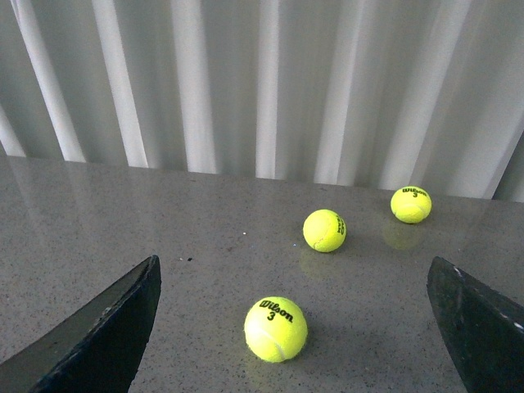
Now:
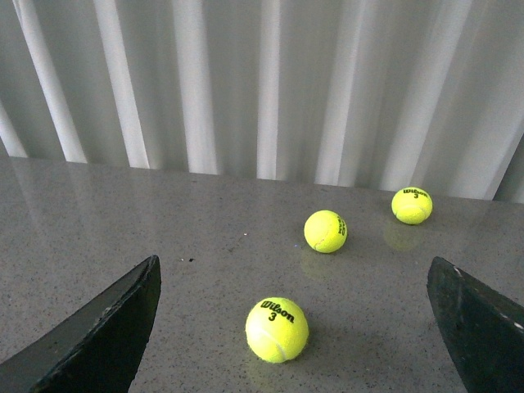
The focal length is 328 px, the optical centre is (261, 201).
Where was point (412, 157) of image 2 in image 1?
[411, 156]
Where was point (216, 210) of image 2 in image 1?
[215, 209]
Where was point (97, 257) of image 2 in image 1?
[96, 257]
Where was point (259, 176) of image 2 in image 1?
[257, 175]
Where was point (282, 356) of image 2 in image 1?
[281, 356]
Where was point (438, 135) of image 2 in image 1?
[437, 134]
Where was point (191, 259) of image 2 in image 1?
[189, 259]
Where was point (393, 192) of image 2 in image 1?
[392, 191]
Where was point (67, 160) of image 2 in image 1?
[66, 159]
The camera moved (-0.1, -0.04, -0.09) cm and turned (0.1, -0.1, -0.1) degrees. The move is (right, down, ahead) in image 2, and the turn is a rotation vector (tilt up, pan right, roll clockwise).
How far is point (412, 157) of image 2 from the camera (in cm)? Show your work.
Match in image 1: (411, 156)
Lens distortion: small
Without the rotation = (411, 156) rotated by (-0.1, 0.1, 0.1) degrees = (412, 157)
Parallax in x = 412 - 412 = 0 px, too small to triangulate
Estimated depth ≈ 65.7 cm
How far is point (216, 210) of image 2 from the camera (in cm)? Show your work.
Match in image 1: (215, 209)
Lens distortion: small
Without the rotation = (215, 209) rotated by (-0.1, 0.1, 0.1) degrees = (216, 209)
Parallax in y = 209 - 210 = -1 px, too small to triangulate
Estimated depth ≈ 61.1 cm
